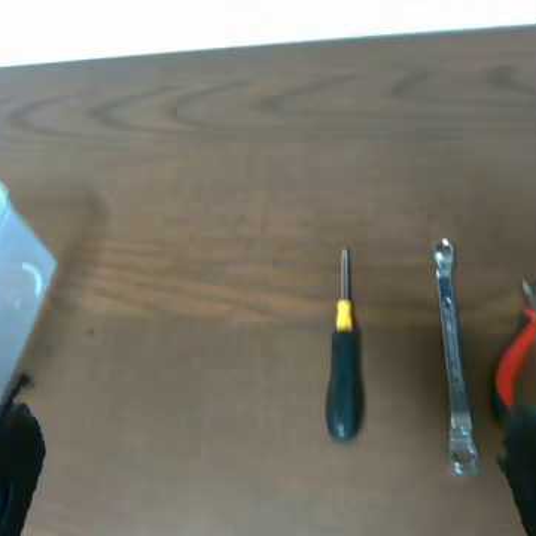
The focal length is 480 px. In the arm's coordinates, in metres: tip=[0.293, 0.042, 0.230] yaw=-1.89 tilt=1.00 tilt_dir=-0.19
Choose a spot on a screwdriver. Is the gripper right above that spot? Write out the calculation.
Screwdriver: at (343, 374)
Spot straight below the gripper: (346, 527)
Gap right in the image ≈ 0.006 m
Gap up in the image ≈ 0.090 m
Image right, in the arm's axes = (cos(yaw), sin(yaw)) = (cos(-1.89), sin(-1.89)) = (-0.314, -0.949)
Image up, in the arm's axes = (-sin(yaw), cos(yaw)) = (0.949, -0.314)
Move = gap right × image right + gap up × image up = 0.006 × (-0.314, -0.949) + 0.090 × (0.949, -0.314) = (0.084, -0.034) m
Goal = tip + move = (0.293, 0.042) + (0.084, -0.034) = (0.377, 0.008) m
Distance to move = √(0.084² + (-0.034)²) = 0.091 m
Lined up (within 0.02 m)? 0.091 ≥ 0.02, so no
